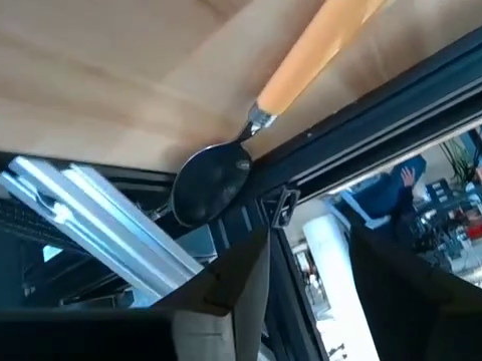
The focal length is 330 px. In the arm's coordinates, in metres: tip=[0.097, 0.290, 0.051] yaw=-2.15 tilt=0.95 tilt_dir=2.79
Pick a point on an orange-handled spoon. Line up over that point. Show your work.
Orange-handled spoon: pixel (301, 69)
Going straight down, the gripper lands at: (253, 72)
Gap right in the image: about 0.016 m
Gap up in the image: about 0.009 m
Image right, in the arm's axes = (cos(yaw), sin(yaw)) = (cos(-2.15), sin(-2.15)) = (-0.547, -0.837)
Image up, in the arm's axes = (-sin(yaw), cos(yaw)) = (0.837, -0.547)
Move = gap right * image right + gap up * image up = 0.016 * (-0.547, -0.837) + 0.009 * (0.837, -0.547) = (-0.001, -0.018) m
Target = tip + move = (0.097, 0.290) + (-0.001, -0.018) = (0.096, 0.272) m
Length of the move = sqrt((-0.001)^2 + (-0.018)^2) = 0.018 m
Lined up before moving (within 0.02 m)? 0.018 < 0.02, so yes
